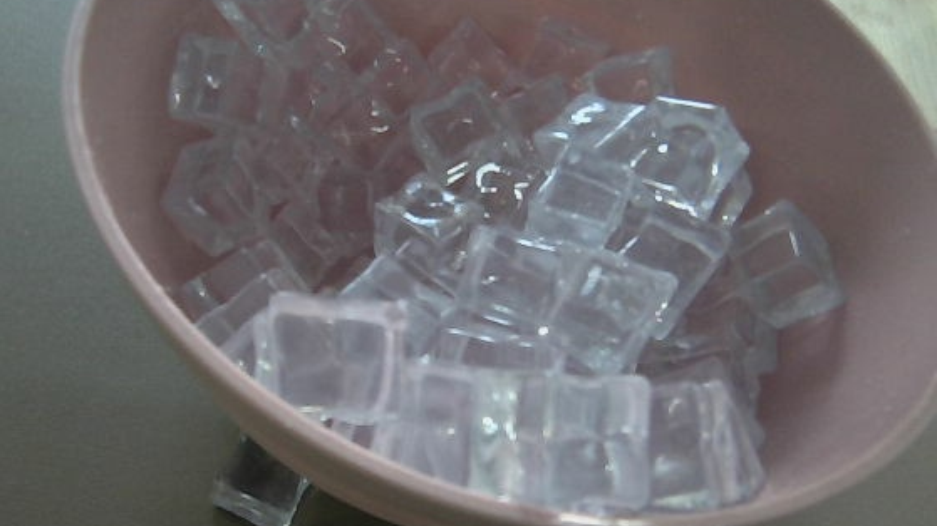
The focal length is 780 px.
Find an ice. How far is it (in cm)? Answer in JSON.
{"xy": [781, 263], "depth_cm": 19.4}
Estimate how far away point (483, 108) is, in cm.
22.1
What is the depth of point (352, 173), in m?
0.212
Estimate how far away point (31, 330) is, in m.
0.227
